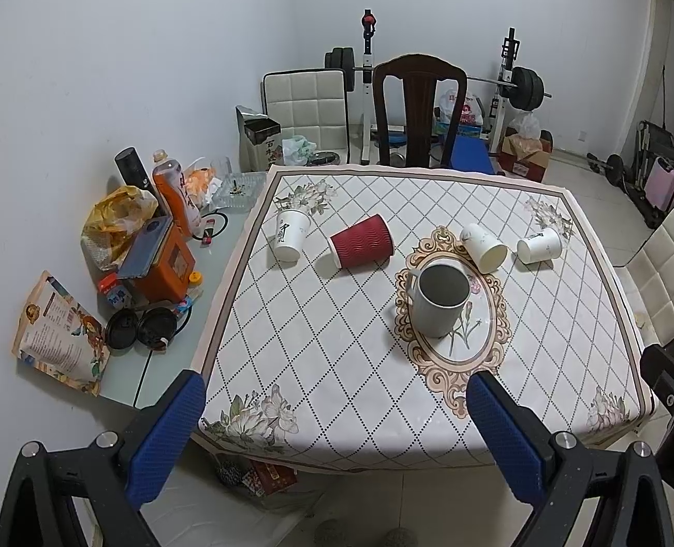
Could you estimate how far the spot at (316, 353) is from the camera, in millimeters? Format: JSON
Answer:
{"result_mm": 503}
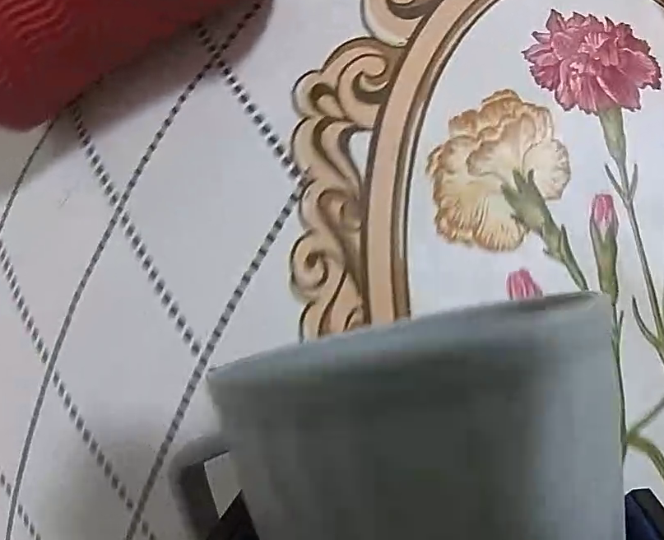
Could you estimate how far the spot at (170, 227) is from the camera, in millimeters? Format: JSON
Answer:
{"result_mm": 164}
